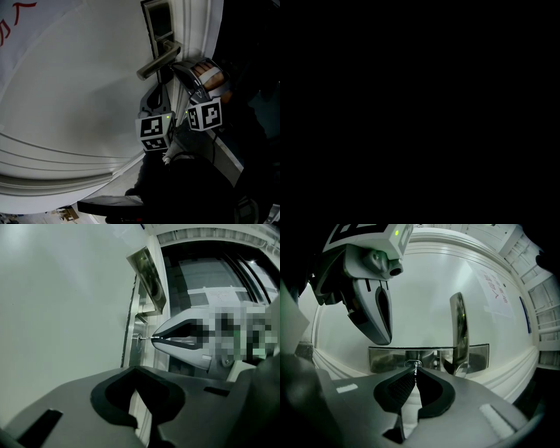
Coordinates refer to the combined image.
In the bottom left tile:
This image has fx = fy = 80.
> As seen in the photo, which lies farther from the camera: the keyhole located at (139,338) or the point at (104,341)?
keyhole located at (139,338)
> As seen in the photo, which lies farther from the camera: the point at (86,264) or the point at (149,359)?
point at (149,359)
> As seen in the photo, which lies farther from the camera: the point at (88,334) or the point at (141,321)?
point at (141,321)
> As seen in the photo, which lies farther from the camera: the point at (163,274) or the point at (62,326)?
point at (163,274)
